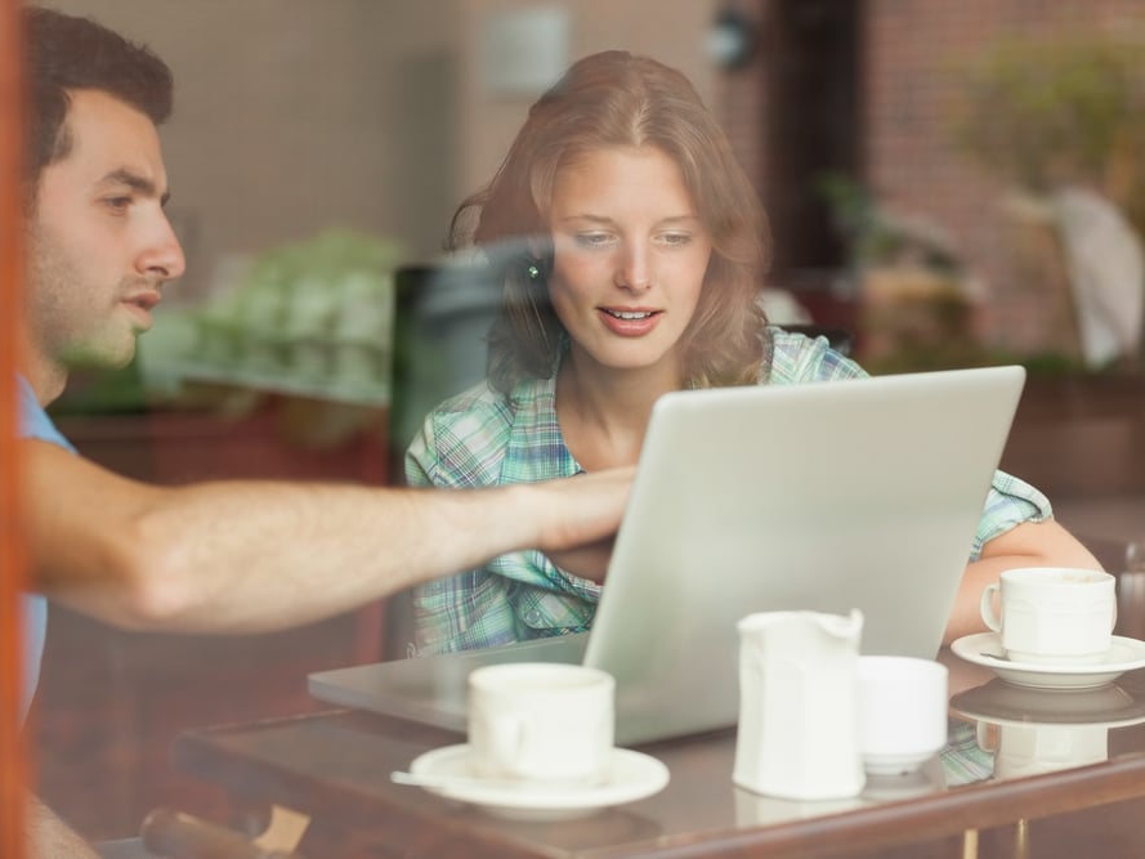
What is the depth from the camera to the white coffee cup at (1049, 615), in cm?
239.4
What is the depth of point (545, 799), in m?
2.063
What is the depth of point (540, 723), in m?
2.053
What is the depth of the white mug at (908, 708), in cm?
215.2
